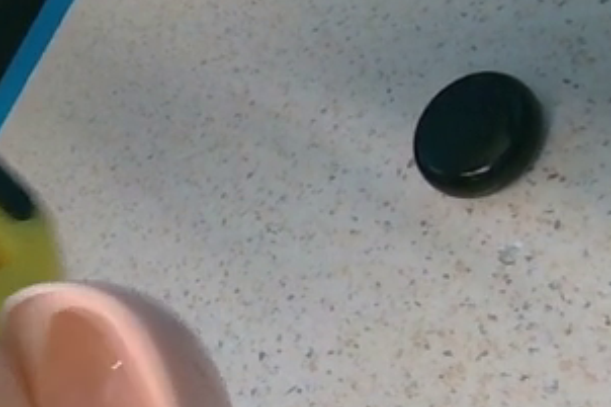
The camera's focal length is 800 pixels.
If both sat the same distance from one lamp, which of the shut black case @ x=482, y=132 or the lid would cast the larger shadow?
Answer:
the shut black case
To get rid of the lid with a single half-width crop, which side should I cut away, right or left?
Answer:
left
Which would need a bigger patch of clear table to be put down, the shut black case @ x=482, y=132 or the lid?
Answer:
the shut black case
